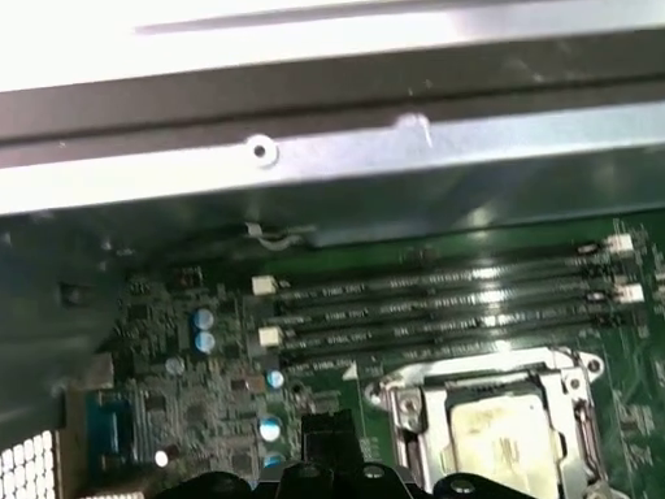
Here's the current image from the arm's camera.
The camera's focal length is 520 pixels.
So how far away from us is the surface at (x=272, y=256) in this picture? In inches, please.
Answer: 8.7 inches
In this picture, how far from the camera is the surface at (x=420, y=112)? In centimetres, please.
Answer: 7.7 centimetres
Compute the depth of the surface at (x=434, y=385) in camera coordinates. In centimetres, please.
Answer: 21.6 centimetres
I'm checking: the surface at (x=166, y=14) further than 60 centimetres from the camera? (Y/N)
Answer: N
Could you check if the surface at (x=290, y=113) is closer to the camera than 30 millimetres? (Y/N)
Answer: N
